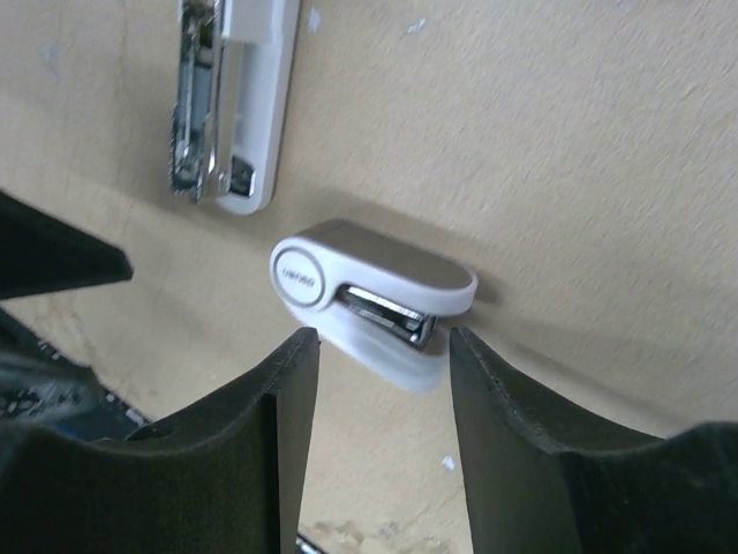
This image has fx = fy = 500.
Input: For this image, is the spot at pixel (471, 358) less than 6 cm away from the camera? True or false?
Output: false
Input: Is the spot at pixel (680, 302) more than 20 cm from where the picture was taken? True or false?
Output: false
Input: I'd like the distance from the camera to the spot at pixel (233, 396). (Unit: cm)
Output: about 9.3 cm
Input: Does the spot at pixel (544, 118) or the spot at pixel (326, 172) sit farther from the camera?
Output: the spot at pixel (326, 172)
Input: distance camera the spot at pixel (442, 53)
(Unit: cm)
Output: about 14.6 cm
Input: The spot at pixel (277, 29): less than 7.5 cm from camera? True or false?
Output: false
